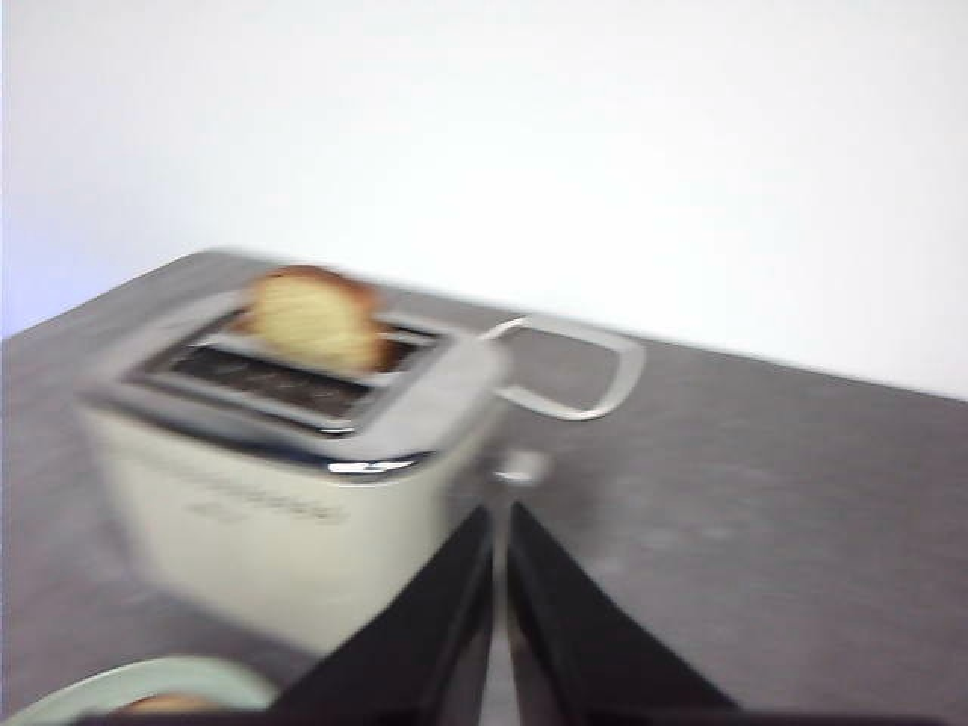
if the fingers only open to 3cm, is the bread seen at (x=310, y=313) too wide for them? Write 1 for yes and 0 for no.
1
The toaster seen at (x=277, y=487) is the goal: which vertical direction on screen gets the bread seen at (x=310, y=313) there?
down
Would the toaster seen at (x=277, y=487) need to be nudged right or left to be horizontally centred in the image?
right
